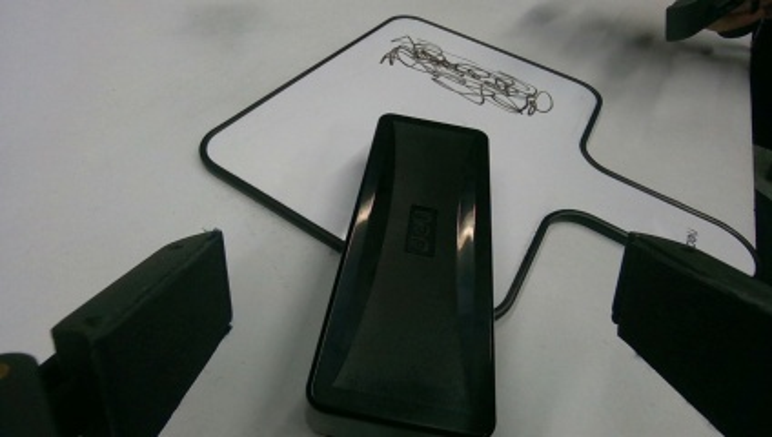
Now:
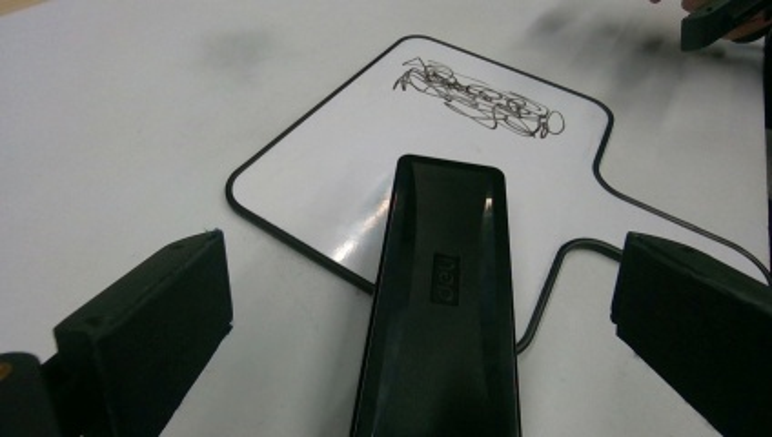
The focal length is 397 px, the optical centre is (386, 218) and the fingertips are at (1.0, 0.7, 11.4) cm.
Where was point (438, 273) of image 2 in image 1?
[415, 225]
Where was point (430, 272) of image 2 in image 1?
[406, 223]
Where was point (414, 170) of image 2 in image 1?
[395, 128]
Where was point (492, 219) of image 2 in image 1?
[474, 177]
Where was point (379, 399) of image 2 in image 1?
[344, 344]
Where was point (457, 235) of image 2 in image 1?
[437, 191]
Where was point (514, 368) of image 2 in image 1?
[490, 335]
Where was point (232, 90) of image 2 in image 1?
[214, 56]
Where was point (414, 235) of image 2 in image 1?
[391, 188]
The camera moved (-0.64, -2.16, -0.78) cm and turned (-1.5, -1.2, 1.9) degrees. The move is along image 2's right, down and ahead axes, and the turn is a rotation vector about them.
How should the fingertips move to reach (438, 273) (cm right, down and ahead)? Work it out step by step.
Match in image 1: (415, 225)
Lens distortion: small
Without the rotation = (415, 225) rotated by (1.5, 1.2, -1.9) degrees = (423, 214)
Disparity in y = 214 − 273 = -59 px
Pixels from centre = 214 − 218 = -4 px
Depth = (focal length × move down − pixels from centre × move ahead) / disparity = (397 × (-2.16) − (-4) × (-0.78)) / (-59) = (-857.52 − 3.12) / (-59) = -860.64 / (-59) = 14.6 cm
Right of the camera = (x − centre x) × depth / focal length = (438 − 386) × 14.6 / 397 = 1.9 cm
Down from the camera = (y − centre y) × depth / focal length = (273 − 218) × 14.6 / 397 = 2.0 cm
Offset = (right, down, depth) − fingertips = (1.9, 2.0, 14.6) − (1.0, 0.7, 11.4) = (0.9, 1.3, 3.2) cm
Between the fingers? no
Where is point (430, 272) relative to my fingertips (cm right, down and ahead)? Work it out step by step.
Match in image 1: (406, 223)
Lens distortion: small
Without the rotation = (406, 223) rotated by (1.5, 1.2, -1.9) degrees = (414, 212)
Disparity in y = 212 − 272 = -60 px
Pixels from centre = 212 − 218 = -6 px
Depth = (focal length × move down − pixels from centre × move ahead) / disparity = (397 × (-2.16) − (-6) × (-0.78)) / (-60) = (-857.52 − 4.68) / (-60) = -862.2 / (-60) = 14.4 cm
Right of the camera = (x − centre x) × depth / focal length = (430 − 386) × 14.4 / 397 = 1.6 cm
Down from the camera = (y − centre y) × depth / focal length = (272 − 218) × 14.4 / 397 = 2.0 cm
Offset = (right, down, depth) − fingertips = (1.6, 2.0, 14.4) − (1.0, 0.7, 11.4) = (0.6, 1.3, 3.0) cm
Between the fingers? no
